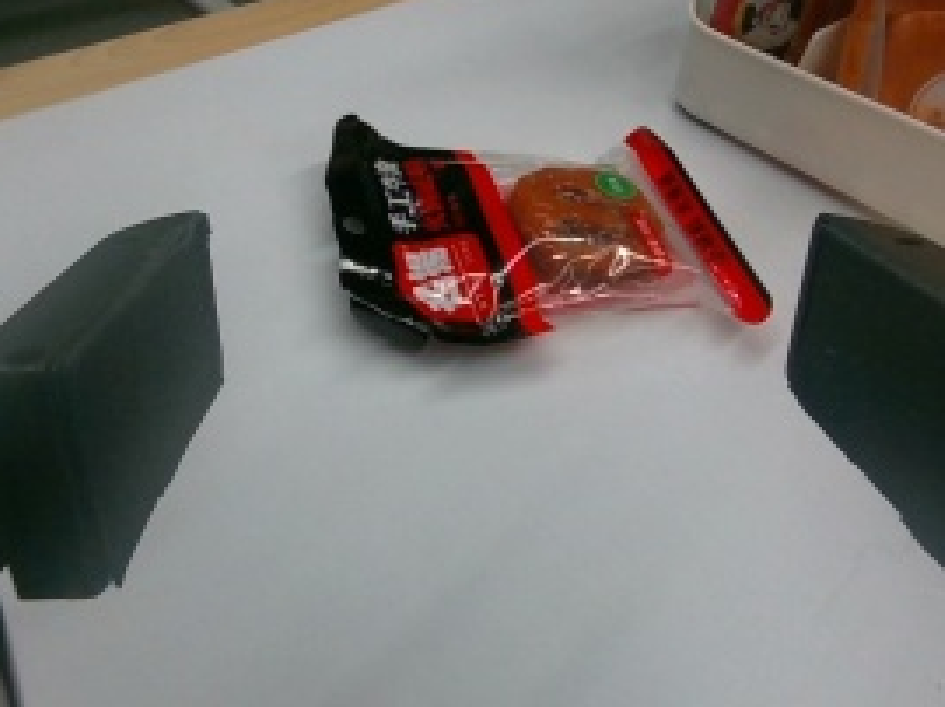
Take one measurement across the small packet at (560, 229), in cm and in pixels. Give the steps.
True size ≈ 14.9 cm
Edge pixels: (337, 229), (722, 229)
Size in pixels = 722 − 337 = 385 px
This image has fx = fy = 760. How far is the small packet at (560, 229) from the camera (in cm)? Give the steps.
Depth = focal length × true size / size in pixels = 760 × 14.9 / 385 = 29.4 cm
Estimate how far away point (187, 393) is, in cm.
8.7
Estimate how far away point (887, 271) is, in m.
0.08
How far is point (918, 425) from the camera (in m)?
0.08
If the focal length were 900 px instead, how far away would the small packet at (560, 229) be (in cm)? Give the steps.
Depth = focal length × true size / size in pixels = 900 × 14.9 / 385 = 34.8 cm
